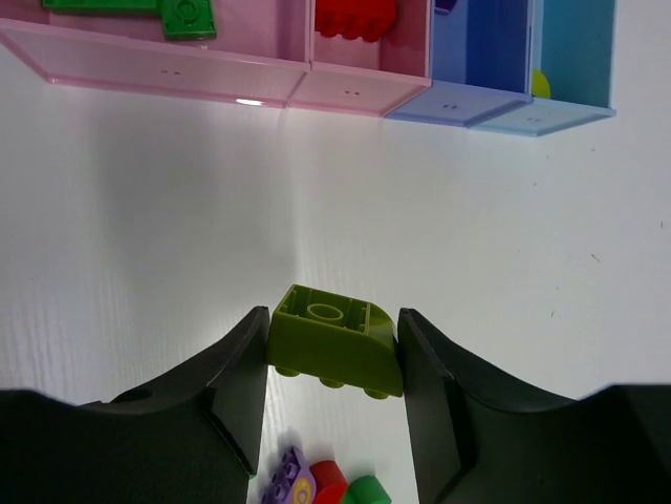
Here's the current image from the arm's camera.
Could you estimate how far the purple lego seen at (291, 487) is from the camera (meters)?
0.277 meters

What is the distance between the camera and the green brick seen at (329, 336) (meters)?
0.131 meters

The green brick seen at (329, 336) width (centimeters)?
4.1 centimeters

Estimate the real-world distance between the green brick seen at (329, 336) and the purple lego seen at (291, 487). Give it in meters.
0.198 meters

